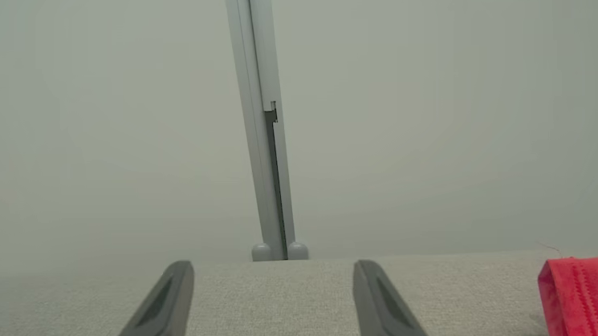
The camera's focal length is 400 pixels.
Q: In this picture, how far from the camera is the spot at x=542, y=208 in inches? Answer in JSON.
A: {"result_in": 27.1}
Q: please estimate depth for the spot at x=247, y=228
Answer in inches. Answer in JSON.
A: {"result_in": 29.3}
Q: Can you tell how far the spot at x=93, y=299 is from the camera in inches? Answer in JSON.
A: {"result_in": 14.3}
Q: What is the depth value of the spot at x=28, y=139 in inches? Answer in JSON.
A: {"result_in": 28.7}
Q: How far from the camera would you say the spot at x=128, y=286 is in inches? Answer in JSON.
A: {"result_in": 15.2}
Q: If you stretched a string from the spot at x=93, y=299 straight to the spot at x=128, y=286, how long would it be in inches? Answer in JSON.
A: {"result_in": 1.4}
